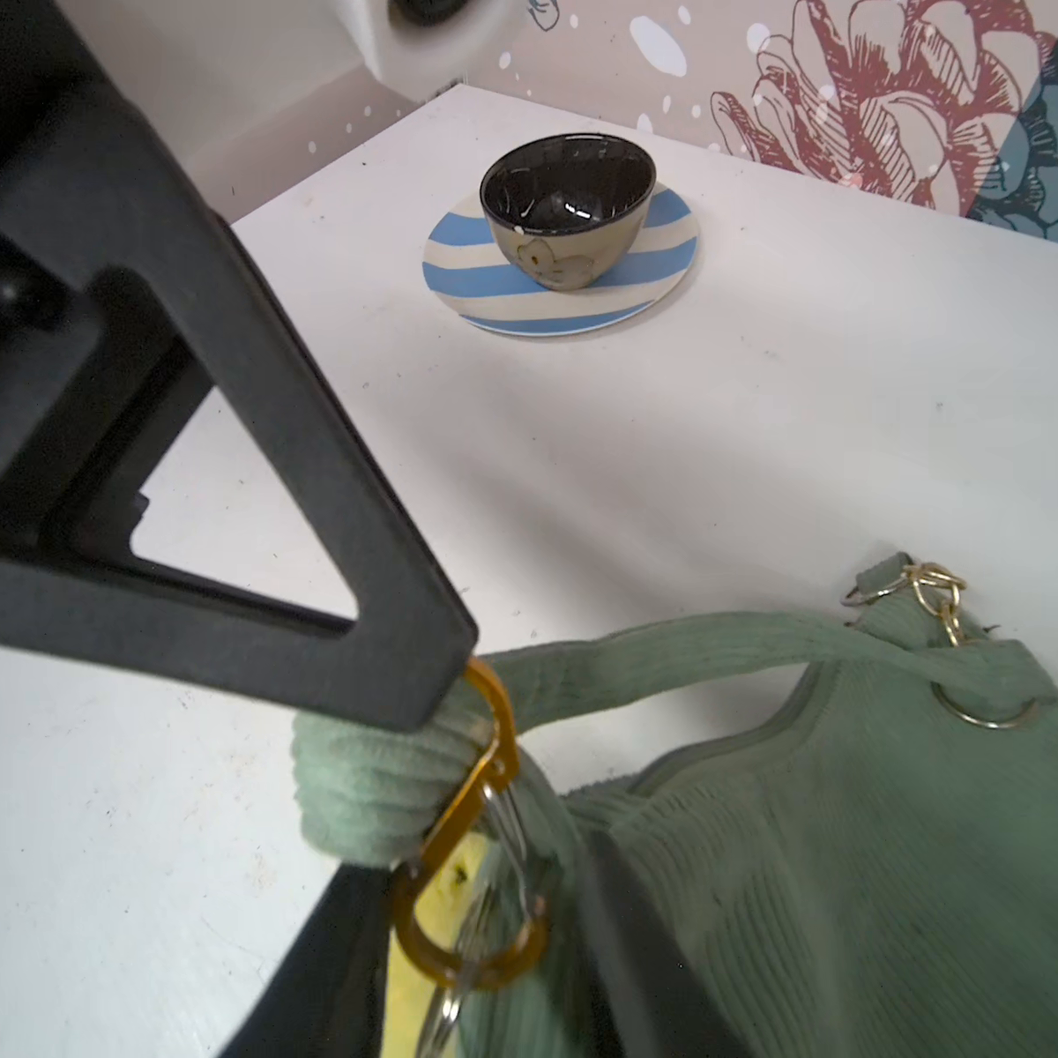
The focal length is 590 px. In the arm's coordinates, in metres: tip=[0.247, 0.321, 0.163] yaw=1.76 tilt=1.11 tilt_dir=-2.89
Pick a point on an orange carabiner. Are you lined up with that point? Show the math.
Orange carabiner: pixel (456, 880)
Spot straight below the gripper: (483, 861)
Error right in the picture ≈ -0.003 m
Error up in the picture ≈ -0.004 m
Picture right, in the arm's axes = (cos(yaw), sin(yaw)) = (cos(1.76), sin(1.76)) = (-0.188, 0.982)
Picture up, in the arm's axes = (-sin(yaw), cos(yaw)) = (-0.982, -0.188)
Move = error right × picture right + error up × picture up = -0.003 × (-0.188, 0.982) + (-0.004) × (-0.982, -0.188) = (0.004, -0.002) m
Goal = tip + move = (0.247, 0.321) + (0.004, -0.002) = (0.251, 0.319) m
Length of the move = √(0.004² + (-0.002)²) = 0.004 m
Lined up (within 0.02 m)? 0.004 < 0.02, so yes
